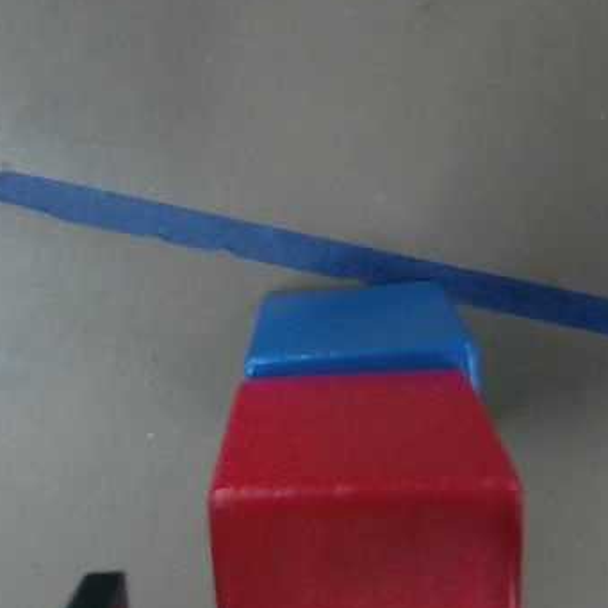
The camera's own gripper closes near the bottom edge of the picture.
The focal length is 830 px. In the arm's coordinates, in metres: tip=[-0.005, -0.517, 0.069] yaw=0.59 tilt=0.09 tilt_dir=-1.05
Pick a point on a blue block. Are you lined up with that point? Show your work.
Blue block: at (382, 327)
Where the gripper would land: (365, 589)
Gap right in the picture ≈ 0.007 m
Gap up in the picture ≈ 0.042 m
Picture right, in the arm's axes = (cos(yaw), sin(yaw)) = (cos(0.59), sin(0.59)) = (0.831, 0.556)
Picture up, in the arm's axes = (-sin(yaw), cos(yaw)) = (-0.556, 0.831)
Move = gap right × picture right + gap up × picture up = 0.007 × (0.831, 0.556) + 0.042 × (-0.556, 0.831) = (-0.018, 0.039) m
Goal = tip + move = (-0.005, -0.517) + (-0.018, 0.039) = (-0.023, -0.478) m
Distance to move = √((-0.018)² + 0.039²) = 0.043 m
Lined up (within 0.02 m)? 0.043 ≥ 0.02, so no
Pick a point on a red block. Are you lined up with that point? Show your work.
Red block: at (366, 496)
Where the gripper would land: (365, 589)
Gap right in the picture ≈ -0.001 m
Gap up in the picture ≈ 0.029 m
Picture right, in the arm's axes = (cos(yaw), sin(yaw)) = (cos(0.59), sin(0.59)) = (0.831, 0.556)
Picture up, in the arm's axes = (-sin(yaw), cos(yaw)) = (-0.556, 0.831)
Move = gap right × picture right + gap up × picture up = -0.001 × (0.831, 0.556) + 0.029 × (-0.556, 0.831) = (-0.017, 0.024) m
Goal = tip + move = (-0.005, -0.517) + (-0.017, 0.024) = (-0.022, -0.493) m
Distance to move = √((-0.017)² + 0.024²) = 0.029 m
Lined up (within 0.02 m)? 0.029 ≥ 0.02, so no
